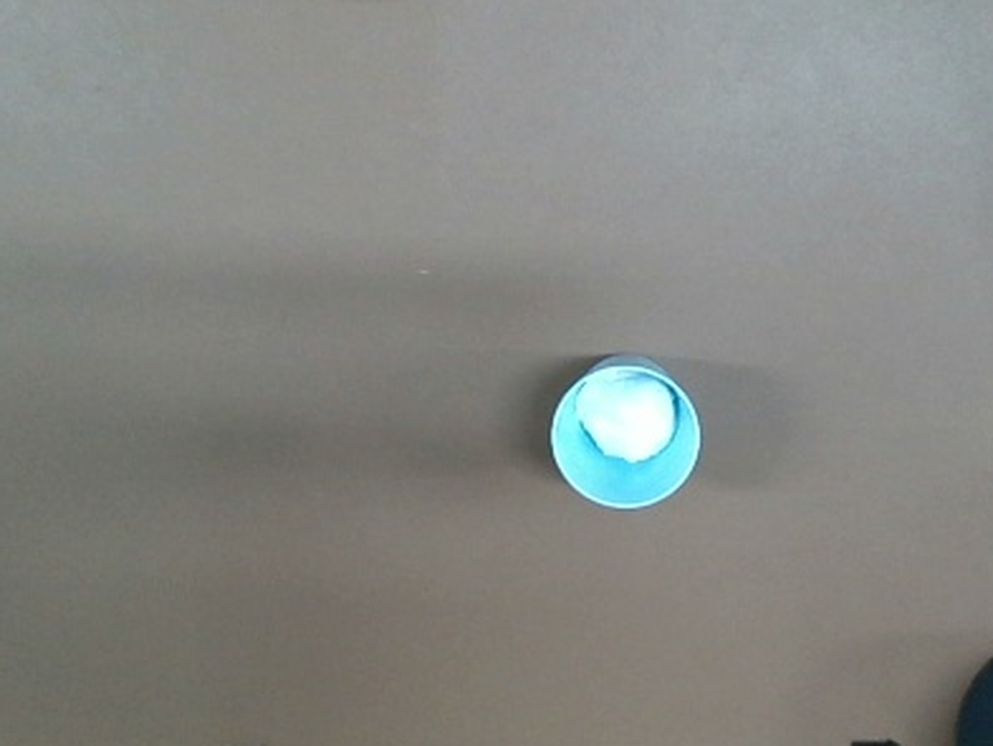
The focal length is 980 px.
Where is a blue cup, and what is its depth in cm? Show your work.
Position in the image: (620, 484)
Edge pixels: (575, 487), (677, 385)
Size in the image = sqrt((677 - 575)**2 + (487 - 385)**2) = 144 px
Physical size ~ 8.6 cm
Depth = focal length * physical size / size in the image = 980 * 8.6 / 144 = 58.5 cm
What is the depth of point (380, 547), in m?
0.609
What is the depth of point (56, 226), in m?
0.566
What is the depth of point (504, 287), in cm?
57.1
